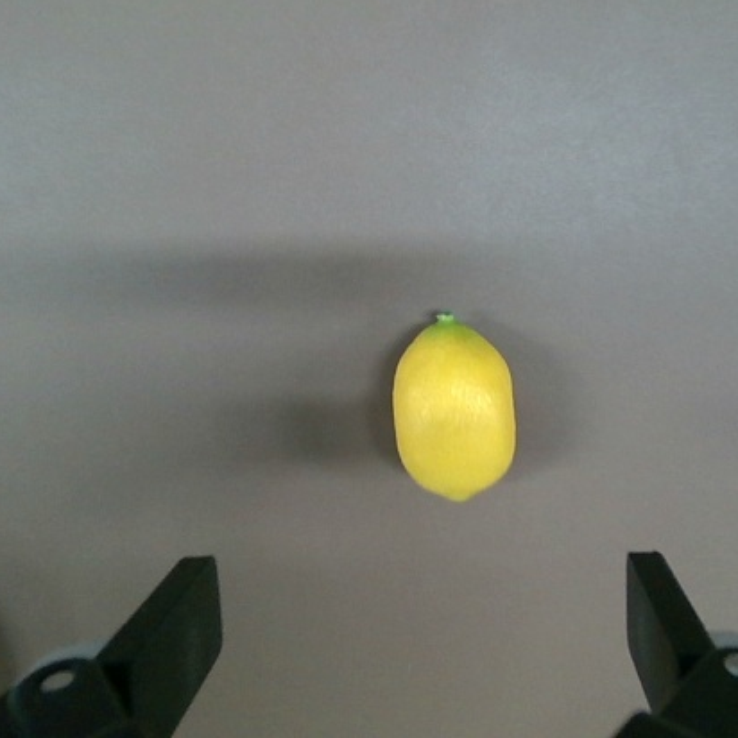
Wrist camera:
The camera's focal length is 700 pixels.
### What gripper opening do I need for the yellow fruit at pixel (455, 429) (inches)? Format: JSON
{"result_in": 2.2}

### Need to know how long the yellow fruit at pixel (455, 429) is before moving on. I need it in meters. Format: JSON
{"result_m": 0.092}

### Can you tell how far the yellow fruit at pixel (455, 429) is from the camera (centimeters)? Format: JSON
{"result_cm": 31.5}

